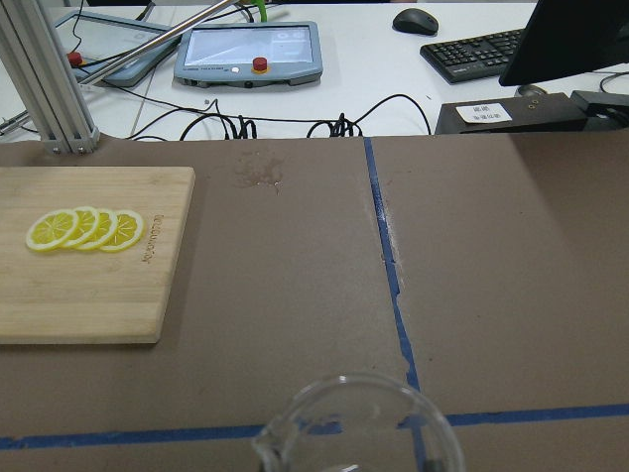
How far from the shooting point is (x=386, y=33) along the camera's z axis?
107.6 centimetres

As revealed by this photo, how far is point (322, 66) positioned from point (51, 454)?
0.840 metres

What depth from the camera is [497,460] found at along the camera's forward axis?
37.7cm

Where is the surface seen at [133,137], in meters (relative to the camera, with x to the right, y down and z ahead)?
(-0.320, -0.174, 0.810)

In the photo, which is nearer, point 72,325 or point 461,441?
point 461,441

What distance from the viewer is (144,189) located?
1.815 feet

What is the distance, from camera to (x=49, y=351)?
435 millimetres

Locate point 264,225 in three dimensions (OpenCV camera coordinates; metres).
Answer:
(-0.059, -0.012, 0.542)

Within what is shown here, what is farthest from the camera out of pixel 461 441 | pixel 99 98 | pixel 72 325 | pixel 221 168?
pixel 99 98

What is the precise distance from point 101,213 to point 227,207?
14.0 cm

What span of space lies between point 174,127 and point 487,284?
607 mm

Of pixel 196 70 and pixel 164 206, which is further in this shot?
pixel 196 70

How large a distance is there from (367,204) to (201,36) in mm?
661

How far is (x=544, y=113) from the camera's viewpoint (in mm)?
760

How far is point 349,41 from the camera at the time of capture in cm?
104.8

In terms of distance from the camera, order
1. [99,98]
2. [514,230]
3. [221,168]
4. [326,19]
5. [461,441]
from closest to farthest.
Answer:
[461,441] < [514,230] < [221,168] < [99,98] < [326,19]

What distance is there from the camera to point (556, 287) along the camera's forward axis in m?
0.490

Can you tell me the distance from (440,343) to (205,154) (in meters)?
0.389

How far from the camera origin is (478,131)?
72.5cm

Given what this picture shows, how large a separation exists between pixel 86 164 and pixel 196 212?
0.171m

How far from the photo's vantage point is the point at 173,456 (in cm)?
37.6

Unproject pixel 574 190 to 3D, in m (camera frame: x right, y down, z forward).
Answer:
(0.334, -0.058, 0.588)

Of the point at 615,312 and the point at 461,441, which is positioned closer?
the point at 461,441
